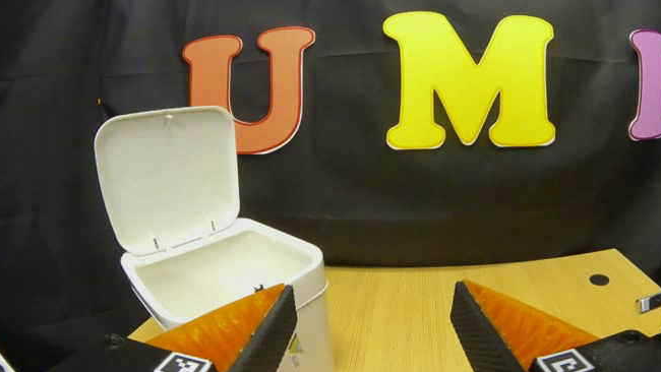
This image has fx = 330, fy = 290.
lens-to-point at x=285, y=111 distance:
0.627 meters
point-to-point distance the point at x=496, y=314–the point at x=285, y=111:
0.589 meters
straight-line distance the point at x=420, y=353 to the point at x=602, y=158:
0.564 meters
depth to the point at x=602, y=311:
0.415 meters
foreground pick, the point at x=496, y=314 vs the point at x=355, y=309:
The point at x=496, y=314
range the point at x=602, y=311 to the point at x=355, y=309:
0.494 meters
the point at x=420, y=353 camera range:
0.458 meters
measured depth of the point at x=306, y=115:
0.622 meters
